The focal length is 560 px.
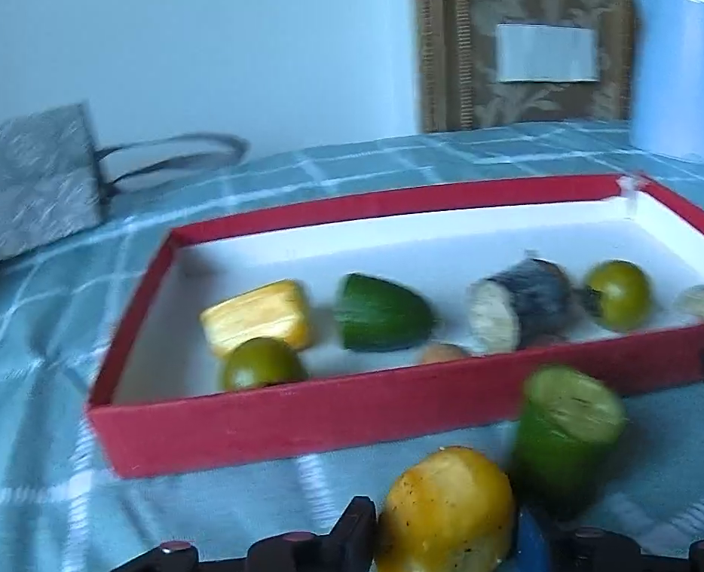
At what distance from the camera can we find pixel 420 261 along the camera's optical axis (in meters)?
0.326

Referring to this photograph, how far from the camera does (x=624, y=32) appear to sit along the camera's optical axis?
2.601 feet

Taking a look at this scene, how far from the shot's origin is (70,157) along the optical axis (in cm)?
45.9

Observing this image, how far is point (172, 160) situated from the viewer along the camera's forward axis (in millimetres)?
609

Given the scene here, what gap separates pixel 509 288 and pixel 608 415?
0.275 ft

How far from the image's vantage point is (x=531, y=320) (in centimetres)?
22.0

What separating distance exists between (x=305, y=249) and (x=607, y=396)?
23.1 centimetres

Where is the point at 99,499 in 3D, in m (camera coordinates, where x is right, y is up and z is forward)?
(-0.097, -0.074, 0.185)

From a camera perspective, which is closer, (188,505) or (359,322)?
(188,505)

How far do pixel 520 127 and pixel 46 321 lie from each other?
60.9 cm

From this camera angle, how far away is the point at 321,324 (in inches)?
10.75

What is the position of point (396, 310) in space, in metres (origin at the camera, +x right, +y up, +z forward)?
(0.018, -0.010, 0.235)

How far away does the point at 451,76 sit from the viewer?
746mm

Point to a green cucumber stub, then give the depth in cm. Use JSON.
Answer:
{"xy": [567, 435], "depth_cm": 14.1}

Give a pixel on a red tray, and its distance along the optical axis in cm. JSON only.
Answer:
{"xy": [329, 412], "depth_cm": 18.4}

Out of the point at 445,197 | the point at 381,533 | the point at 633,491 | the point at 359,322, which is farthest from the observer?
the point at 445,197

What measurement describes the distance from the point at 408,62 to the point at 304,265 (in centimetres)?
51.5

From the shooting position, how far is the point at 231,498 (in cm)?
18.1

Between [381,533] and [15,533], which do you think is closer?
[381,533]
